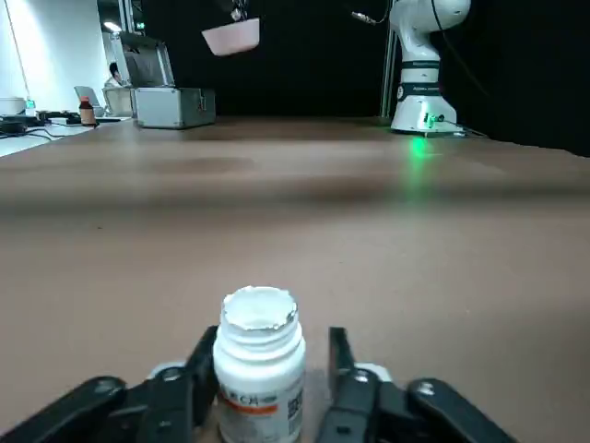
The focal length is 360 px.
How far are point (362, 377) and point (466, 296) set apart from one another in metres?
0.159

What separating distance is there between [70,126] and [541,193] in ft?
4.317

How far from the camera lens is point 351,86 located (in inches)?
67.60

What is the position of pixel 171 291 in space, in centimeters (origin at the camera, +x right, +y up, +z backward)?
(-8.2, -4.3, -23.6)

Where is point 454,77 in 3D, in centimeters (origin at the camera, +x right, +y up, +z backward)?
(49.2, 46.7, -110.9)

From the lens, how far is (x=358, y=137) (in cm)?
98.1

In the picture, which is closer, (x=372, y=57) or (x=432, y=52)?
(x=432, y=52)

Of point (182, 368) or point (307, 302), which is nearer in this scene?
point (182, 368)

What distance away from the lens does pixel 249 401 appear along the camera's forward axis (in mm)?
114

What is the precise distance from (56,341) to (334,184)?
0.382 meters

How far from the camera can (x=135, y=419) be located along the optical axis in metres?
0.080

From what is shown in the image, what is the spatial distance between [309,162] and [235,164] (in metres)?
0.130

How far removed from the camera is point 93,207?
0.394 meters

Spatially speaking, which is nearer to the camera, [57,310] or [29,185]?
[57,310]

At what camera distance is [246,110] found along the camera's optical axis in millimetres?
1664

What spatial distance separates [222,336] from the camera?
0.119m

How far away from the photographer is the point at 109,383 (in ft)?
0.336

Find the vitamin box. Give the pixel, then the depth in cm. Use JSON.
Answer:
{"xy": [258, 365], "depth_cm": 11.3}
